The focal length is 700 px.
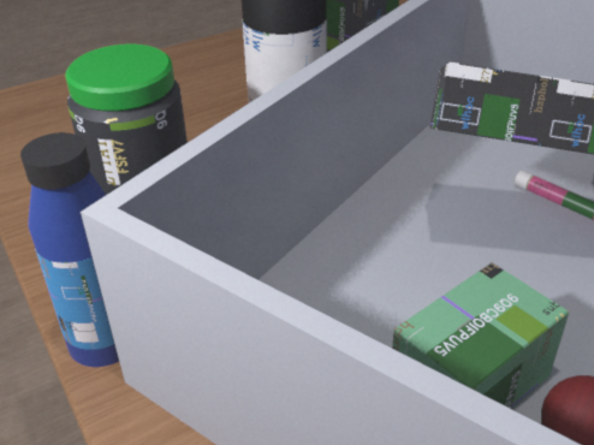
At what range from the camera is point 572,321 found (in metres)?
0.418

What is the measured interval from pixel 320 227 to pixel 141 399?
6.81 inches

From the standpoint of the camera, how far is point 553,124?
39.3 centimetres

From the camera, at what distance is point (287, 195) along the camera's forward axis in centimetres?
44.3

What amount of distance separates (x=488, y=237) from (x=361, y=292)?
10.4 cm

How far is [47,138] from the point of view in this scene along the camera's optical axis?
1.123ft

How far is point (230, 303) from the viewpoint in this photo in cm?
28.1

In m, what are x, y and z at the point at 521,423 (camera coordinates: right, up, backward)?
(0.072, -0.064, -0.227)

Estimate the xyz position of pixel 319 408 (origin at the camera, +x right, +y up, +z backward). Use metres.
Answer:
(0.009, -0.074, -0.282)

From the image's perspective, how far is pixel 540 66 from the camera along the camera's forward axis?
0.564 metres

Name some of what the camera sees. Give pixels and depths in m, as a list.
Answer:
- marker [583,206]: 0.488 m
- bottle [67,243]: 0.345 m
- ball [592,415]: 0.321 m
- box [487,336]: 0.343 m

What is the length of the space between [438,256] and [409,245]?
0.82 inches

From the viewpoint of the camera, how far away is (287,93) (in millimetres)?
401

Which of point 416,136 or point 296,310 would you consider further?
point 416,136

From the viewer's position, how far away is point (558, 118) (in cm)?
39.2

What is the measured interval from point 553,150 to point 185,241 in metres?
0.330
